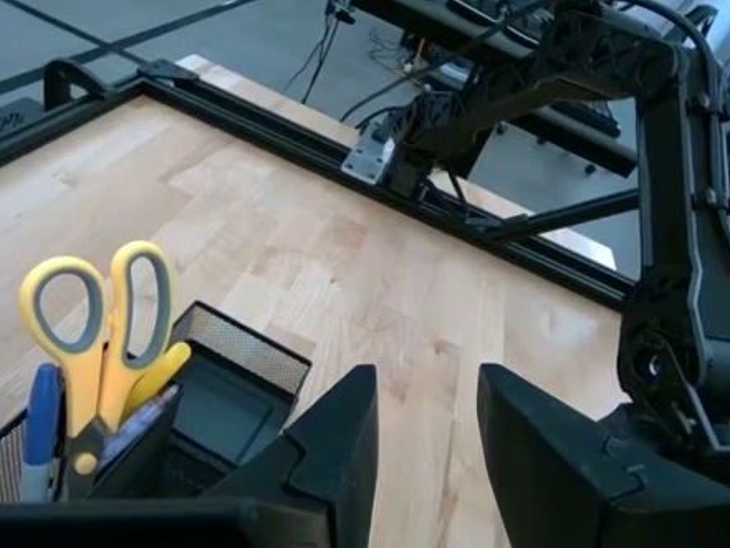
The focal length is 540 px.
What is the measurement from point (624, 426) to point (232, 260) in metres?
0.374

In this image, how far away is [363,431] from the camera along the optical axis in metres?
0.077

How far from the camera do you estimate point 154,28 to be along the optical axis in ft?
9.422

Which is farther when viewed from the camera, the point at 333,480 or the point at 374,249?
the point at 374,249

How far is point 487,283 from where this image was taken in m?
0.660

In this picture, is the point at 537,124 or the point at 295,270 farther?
the point at 537,124

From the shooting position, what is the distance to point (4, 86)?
2.044 meters

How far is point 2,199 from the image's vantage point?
484 mm

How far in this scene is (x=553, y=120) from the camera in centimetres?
107.9

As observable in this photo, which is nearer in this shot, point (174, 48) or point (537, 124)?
point (537, 124)

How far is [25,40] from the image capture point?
2.341 meters

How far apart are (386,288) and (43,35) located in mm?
2589

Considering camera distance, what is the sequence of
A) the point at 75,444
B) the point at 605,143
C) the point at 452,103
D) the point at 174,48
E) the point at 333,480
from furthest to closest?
the point at 174,48 > the point at 605,143 > the point at 452,103 > the point at 75,444 > the point at 333,480

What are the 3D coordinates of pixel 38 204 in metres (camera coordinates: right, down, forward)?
(-0.300, -0.064, 0.496)

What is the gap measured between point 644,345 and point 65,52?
9.034ft

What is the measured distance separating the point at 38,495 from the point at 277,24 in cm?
374.0

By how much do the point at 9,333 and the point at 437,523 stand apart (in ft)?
1.135

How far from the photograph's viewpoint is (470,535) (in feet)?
1.304

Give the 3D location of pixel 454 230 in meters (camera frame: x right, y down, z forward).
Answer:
(0.119, -0.056, 0.711)

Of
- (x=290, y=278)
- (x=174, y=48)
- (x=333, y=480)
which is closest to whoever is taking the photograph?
(x=333, y=480)

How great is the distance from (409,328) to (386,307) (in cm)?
3.4

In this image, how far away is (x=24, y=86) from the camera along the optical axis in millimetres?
2093

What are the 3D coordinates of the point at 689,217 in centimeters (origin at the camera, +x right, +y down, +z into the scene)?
(19.1, -3.3, 31.0)
